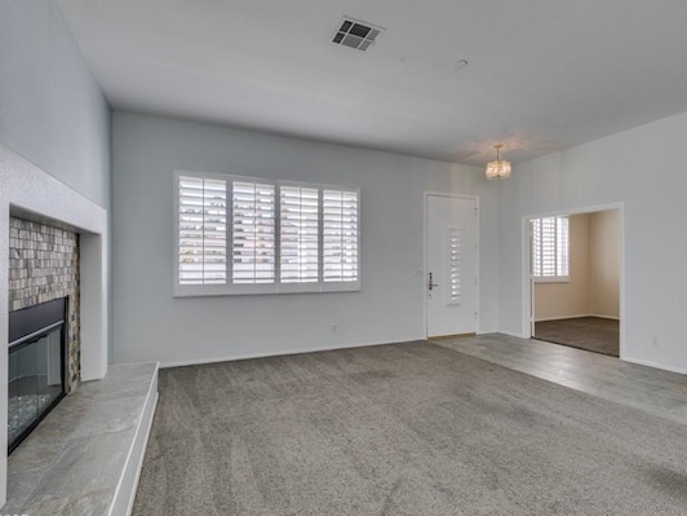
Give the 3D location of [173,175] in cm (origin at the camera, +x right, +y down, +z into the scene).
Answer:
(-205, -101, 468)

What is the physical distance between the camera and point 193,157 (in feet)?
15.7

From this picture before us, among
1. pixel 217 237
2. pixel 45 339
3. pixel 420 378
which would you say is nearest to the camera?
pixel 45 339

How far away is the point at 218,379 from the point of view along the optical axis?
4.14 meters

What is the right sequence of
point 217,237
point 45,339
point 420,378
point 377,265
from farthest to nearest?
point 377,265 > point 217,237 > point 420,378 > point 45,339

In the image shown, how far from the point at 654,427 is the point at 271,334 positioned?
164 inches

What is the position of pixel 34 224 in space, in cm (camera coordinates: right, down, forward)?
(-183, -20, 234)

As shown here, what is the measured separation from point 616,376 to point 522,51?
3605mm

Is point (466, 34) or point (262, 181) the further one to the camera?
point (262, 181)

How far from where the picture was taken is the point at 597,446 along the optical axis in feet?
8.03

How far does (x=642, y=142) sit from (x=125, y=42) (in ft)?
18.7

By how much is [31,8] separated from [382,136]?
3696 millimetres

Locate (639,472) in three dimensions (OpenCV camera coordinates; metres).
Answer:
(1.83, 1.32, 2.13)

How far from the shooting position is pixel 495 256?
6670 millimetres

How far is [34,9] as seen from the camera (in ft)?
7.42

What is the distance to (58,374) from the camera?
9.16 feet

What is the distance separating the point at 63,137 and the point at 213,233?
2.11 metres

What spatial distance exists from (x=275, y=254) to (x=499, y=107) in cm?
329

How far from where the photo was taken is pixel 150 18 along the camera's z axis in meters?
2.77

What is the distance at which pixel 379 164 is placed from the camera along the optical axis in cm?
580

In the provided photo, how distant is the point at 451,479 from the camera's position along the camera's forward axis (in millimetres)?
2145

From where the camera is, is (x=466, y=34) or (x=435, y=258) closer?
(x=466, y=34)
